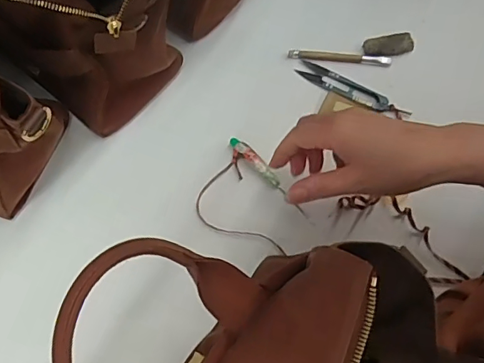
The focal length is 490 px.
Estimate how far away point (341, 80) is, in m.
0.532
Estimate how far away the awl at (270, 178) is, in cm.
48.7
